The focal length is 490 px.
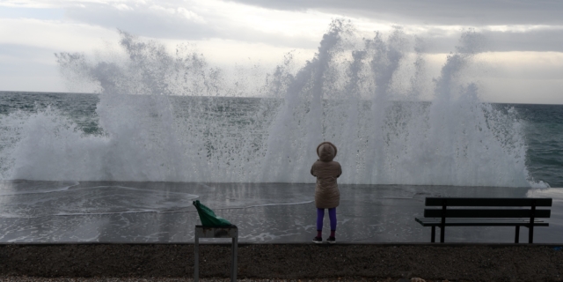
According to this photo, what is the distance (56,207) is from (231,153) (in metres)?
7.22

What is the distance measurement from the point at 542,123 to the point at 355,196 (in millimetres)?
50703

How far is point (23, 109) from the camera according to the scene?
46.7 m

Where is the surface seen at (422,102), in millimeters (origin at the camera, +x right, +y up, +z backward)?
(5014, 1359, -17359)

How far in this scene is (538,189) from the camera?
1477cm

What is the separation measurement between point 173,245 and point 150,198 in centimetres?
496

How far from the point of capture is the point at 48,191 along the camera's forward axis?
11.8m

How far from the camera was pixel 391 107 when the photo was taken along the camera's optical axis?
1680cm

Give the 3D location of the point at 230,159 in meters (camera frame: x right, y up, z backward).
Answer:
(-1.68, -0.59, -15.98)

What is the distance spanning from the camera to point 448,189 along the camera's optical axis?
1403 cm

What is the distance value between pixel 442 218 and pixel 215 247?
3.23 meters

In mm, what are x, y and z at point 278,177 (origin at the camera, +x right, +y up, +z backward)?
(-97, -1146, -15344)

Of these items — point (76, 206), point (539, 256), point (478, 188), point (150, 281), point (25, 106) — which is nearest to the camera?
point (150, 281)

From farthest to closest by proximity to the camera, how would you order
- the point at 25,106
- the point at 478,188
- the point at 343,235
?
1. the point at 25,106
2. the point at 478,188
3. the point at 343,235

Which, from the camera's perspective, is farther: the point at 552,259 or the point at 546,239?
the point at 546,239

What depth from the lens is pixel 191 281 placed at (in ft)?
17.7

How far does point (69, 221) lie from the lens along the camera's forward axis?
8422mm

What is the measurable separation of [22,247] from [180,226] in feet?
8.29

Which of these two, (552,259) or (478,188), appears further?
(478,188)

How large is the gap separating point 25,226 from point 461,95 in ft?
46.6

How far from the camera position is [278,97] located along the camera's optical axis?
1666 cm

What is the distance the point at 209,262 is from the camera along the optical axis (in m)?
5.88

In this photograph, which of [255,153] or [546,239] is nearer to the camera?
[546,239]
